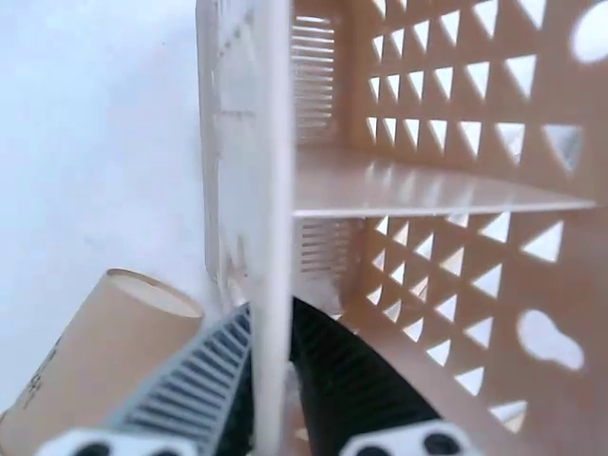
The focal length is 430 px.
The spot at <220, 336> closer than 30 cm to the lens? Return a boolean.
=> True
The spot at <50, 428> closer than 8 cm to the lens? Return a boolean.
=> False
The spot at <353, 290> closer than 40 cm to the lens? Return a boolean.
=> True
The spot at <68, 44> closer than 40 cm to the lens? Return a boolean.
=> True
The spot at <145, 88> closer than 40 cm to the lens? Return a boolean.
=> True
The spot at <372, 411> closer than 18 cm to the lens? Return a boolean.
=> True
